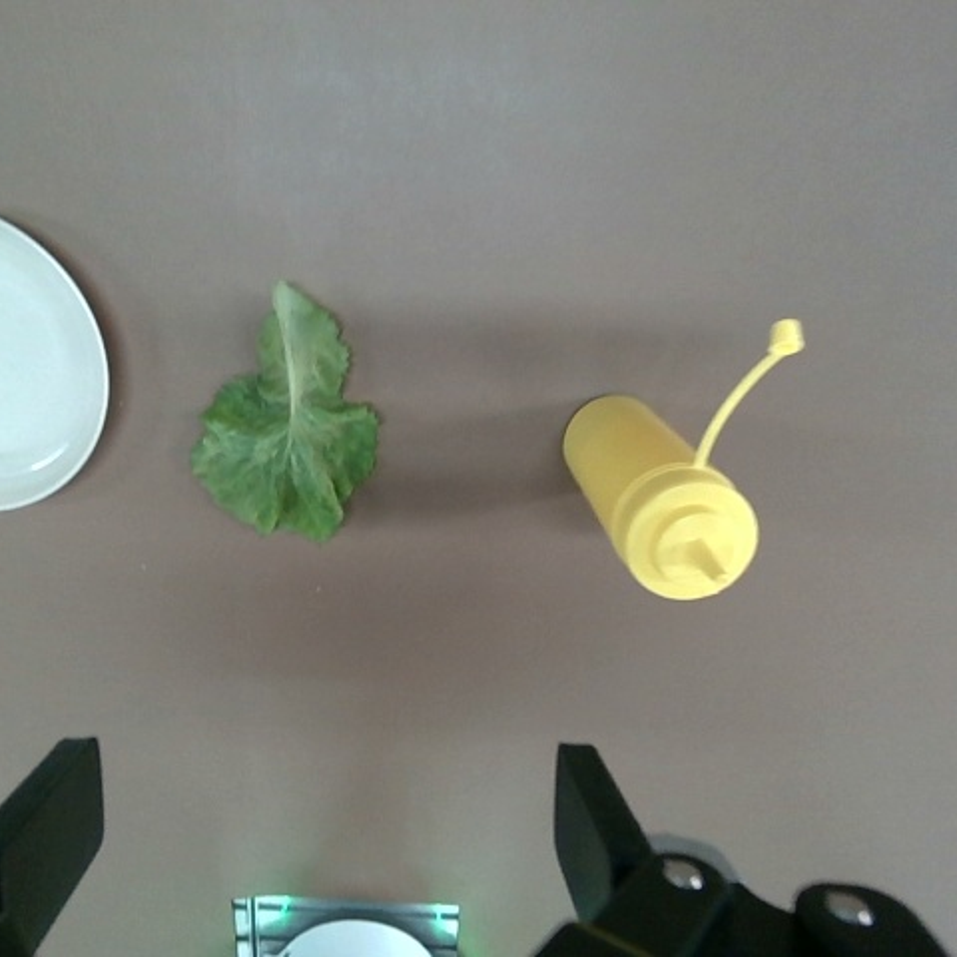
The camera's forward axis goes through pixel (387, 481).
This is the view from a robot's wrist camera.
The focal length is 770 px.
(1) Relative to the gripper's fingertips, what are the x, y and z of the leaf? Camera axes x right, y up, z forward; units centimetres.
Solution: (-5.8, 7.8, 34.8)
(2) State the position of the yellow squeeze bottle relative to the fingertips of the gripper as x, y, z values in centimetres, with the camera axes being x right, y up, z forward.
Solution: (11.7, 4.8, 12.2)
